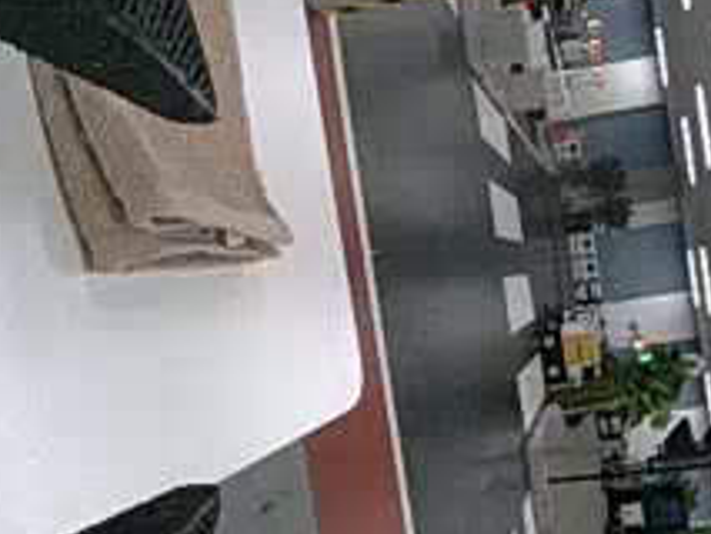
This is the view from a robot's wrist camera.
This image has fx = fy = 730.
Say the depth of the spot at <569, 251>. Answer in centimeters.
Depth: 1056.7 cm.
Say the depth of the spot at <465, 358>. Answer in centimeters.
Depth: 486.3 cm.
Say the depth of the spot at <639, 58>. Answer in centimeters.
Depth: 989.6 cm.
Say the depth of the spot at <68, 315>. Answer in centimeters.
Depth: 35.0 cm.
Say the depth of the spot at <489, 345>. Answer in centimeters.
Depth: 566.6 cm.
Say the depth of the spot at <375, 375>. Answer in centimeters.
Depth: 324.3 cm.
